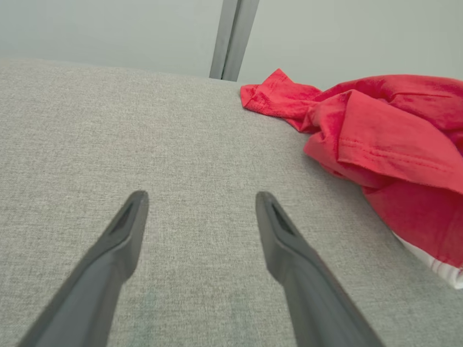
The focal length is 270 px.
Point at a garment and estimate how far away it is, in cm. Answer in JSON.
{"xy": [413, 154], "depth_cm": 17.3}
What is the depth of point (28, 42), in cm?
56.6
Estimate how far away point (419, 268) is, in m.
0.186
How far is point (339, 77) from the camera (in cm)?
71.6
